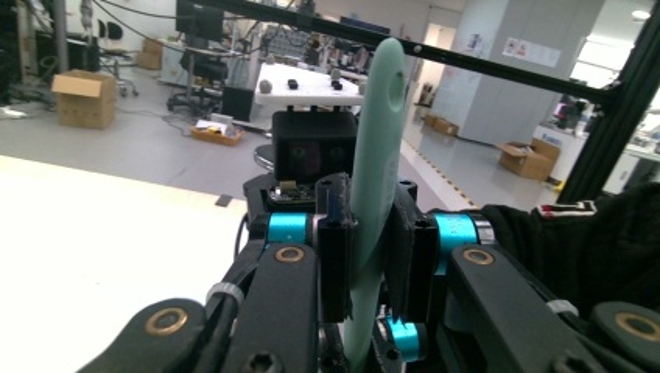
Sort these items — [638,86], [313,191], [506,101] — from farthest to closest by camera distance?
[506,101], [638,86], [313,191]

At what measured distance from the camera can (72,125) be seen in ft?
7.986

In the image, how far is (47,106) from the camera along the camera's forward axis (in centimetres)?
270.7

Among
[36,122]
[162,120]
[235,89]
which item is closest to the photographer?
[36,122]

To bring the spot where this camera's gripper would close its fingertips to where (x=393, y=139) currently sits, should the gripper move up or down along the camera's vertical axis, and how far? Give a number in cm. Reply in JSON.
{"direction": "up", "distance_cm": 1.9}

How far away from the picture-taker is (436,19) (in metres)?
4.675

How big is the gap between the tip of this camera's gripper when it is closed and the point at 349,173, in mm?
60

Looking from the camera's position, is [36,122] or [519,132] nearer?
[36,122]

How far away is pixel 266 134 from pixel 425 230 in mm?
3449

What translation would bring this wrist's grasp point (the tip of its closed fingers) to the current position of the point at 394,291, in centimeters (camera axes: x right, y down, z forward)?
(0.7, 2.0, -2.7)

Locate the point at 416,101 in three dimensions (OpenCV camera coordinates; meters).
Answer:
(1.316, -1.293, 5.158)

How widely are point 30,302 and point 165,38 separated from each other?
391.3 cm

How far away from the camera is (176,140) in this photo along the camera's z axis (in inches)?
104.88

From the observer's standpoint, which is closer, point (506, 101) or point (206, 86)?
point (206, 86)

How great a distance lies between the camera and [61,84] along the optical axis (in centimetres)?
232.0

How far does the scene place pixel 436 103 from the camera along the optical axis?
500.8cm

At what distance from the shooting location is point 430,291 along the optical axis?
8.1 centimetres

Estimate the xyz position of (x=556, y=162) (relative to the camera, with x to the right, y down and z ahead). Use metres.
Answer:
(2.653, -0.280, 3.933)

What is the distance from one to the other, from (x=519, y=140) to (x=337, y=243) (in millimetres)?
5264

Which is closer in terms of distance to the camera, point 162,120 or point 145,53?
point 162,120

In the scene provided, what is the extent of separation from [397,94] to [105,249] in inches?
17.17

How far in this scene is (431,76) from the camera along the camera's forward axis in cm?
502.3

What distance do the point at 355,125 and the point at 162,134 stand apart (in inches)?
116.10

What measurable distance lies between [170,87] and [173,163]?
214.9 cm

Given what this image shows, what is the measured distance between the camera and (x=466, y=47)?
15.090 ft

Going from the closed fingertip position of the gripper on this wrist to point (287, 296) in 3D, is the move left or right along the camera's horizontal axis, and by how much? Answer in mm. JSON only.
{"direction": "left", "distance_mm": 17}

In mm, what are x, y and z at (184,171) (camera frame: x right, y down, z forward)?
(-935, -94, 2163)
